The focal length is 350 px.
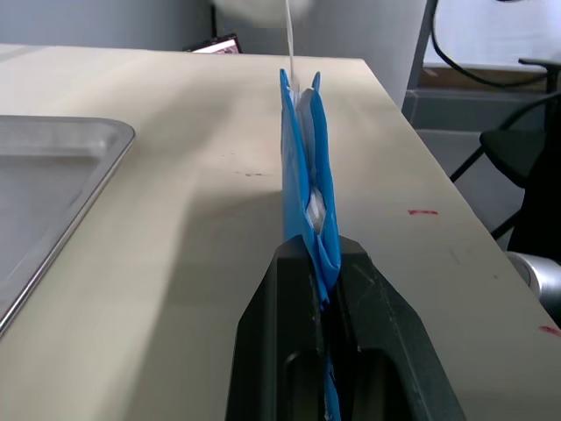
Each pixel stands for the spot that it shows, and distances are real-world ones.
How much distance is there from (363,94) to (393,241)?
0.307 meters

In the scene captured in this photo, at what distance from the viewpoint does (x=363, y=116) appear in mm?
390

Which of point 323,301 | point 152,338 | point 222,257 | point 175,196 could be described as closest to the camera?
point 323,301

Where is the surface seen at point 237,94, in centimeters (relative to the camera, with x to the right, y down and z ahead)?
(-5.8, -15.1, 44.8)

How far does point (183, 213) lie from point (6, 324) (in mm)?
109

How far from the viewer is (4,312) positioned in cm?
15.9

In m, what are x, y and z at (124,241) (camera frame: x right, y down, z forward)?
(-0.096, 0.019, 0.207)

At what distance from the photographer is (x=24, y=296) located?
16.8 centimetres

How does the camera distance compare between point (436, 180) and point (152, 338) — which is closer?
point (152, 338)

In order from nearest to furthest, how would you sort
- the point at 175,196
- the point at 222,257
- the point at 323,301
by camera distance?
the point at 323,301 < the point at 222,257 < the point at 175,196

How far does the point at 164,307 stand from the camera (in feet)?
0.551

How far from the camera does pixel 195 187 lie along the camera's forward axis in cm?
25.8

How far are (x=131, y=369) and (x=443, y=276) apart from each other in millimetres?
162

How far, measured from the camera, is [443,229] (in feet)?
0.731

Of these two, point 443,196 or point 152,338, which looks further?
point 443,196

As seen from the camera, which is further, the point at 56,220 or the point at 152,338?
the point at 56,220

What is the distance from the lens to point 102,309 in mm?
167

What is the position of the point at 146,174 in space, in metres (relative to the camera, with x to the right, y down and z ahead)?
(-0.108, -0.029, 0.272)

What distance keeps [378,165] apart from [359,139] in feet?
0.172

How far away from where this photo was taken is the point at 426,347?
0.061 m

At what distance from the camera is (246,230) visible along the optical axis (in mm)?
217

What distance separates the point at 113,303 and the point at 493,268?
0.207m

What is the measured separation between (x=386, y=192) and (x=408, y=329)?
207 millimetres
